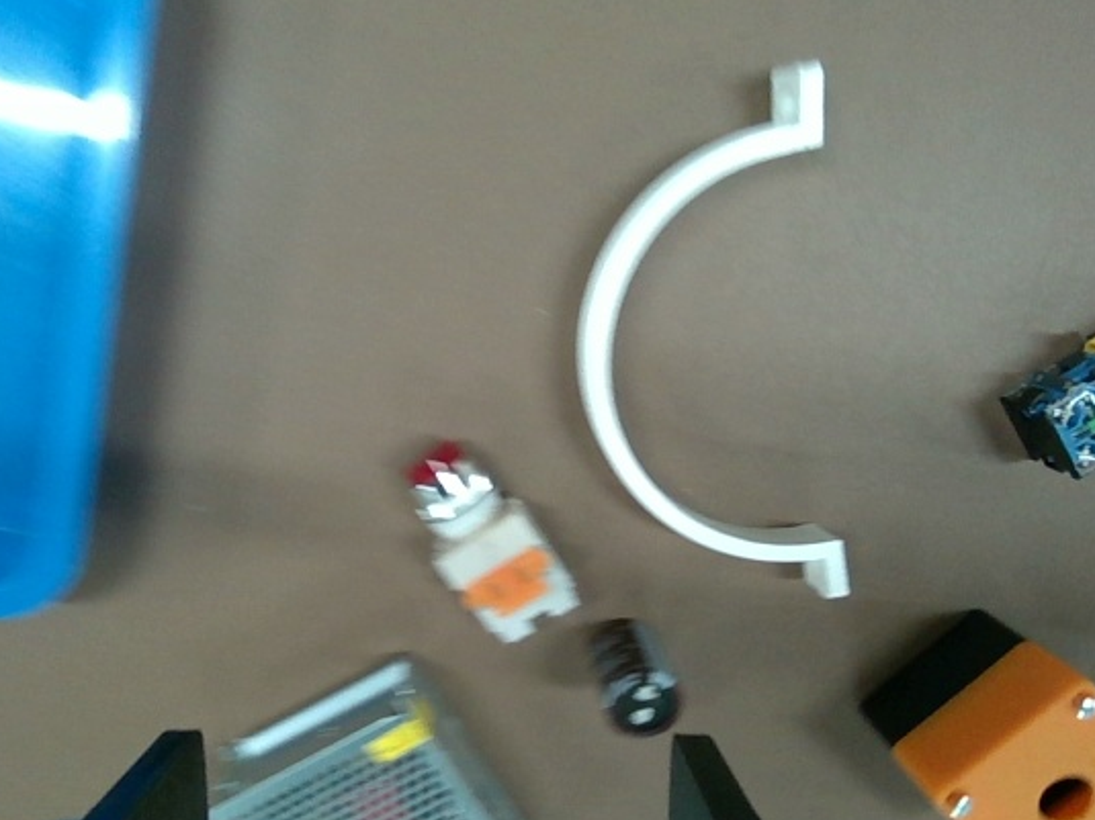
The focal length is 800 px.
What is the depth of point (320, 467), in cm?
31.8
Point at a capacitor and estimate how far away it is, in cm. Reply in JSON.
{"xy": [637, 684], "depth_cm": 29.5}
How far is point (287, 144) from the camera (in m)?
0.284
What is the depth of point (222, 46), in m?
0.274
